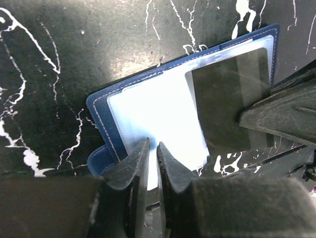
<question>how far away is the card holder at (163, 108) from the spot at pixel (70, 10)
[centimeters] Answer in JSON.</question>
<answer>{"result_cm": 8.3}</answer>
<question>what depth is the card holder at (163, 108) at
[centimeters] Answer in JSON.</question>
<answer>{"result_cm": 14.4}</answer>
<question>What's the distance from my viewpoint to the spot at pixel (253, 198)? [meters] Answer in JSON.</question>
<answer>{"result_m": 0.032}</answer>
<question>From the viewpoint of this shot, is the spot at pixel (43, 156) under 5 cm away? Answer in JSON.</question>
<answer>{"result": false}</answer>
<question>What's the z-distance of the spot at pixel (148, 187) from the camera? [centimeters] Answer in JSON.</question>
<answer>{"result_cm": 18.0}</answer>
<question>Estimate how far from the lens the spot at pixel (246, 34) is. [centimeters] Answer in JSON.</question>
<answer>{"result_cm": 14.8}</answer>
